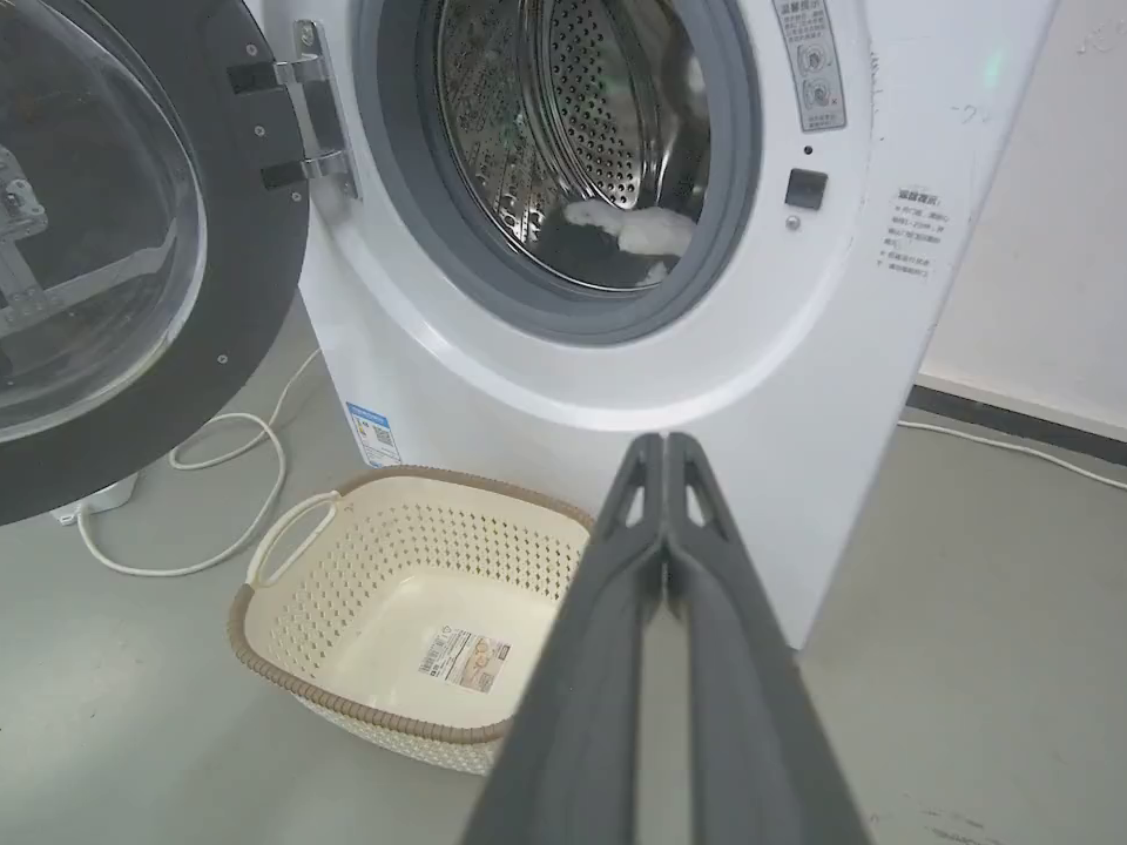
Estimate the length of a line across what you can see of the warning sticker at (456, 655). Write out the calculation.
Physical size ≈ 8.1 cm
Edge pixels: (429, 647), (500, 669)
Size in the image = √((500 - 429)² + (669 - 647)²) = 74 px
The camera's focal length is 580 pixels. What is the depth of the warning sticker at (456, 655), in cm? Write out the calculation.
Depth = focal length · physical size / size in the image = 580 · 8.1 / 74 = 63.5 cm
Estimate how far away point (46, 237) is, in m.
0.348
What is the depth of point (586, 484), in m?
0.585
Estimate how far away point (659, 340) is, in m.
0.470
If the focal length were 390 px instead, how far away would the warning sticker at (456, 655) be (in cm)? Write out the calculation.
Depth = focal length · physical size / size in the image = 390 · 8.1 / 74 = 42.7 cm
